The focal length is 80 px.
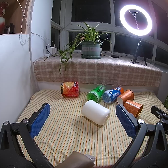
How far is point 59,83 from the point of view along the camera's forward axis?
19.68 inches

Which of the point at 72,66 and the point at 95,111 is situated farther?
the point at 72,66

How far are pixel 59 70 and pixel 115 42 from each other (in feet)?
3.45

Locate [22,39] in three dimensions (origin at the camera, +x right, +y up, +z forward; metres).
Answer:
(-0.370, 0.268, 0.310)

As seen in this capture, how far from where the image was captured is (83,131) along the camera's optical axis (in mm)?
265

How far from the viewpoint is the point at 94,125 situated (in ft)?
0.95

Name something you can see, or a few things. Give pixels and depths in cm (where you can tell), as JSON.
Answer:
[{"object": "potted plant", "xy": [91, 49], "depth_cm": 48.4}, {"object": "white wall", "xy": [4, 80]}, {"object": "red cup", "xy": [69, 89], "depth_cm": 42.1}, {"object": "plaid-covered sill", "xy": [97, 72], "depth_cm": 44.5}, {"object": "green cup", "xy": [95, 93], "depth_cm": 38.6}, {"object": "blue cup", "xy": [113, 95], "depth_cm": 38.3}]

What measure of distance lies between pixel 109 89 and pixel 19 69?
0.57 m

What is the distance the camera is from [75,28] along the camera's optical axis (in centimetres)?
96.7

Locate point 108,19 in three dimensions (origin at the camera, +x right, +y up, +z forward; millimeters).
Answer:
(380, 995, 876)

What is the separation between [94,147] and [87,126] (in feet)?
0.32

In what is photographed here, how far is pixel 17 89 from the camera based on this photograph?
34.0 cm

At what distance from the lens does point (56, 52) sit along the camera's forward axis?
2.099 ft

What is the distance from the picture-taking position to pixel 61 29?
0.95 metres

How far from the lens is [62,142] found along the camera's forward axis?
8.41 inches

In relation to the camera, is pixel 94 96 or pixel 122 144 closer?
pixel 122 144

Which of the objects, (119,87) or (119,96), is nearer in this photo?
(119,96)

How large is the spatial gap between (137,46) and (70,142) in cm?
67.3
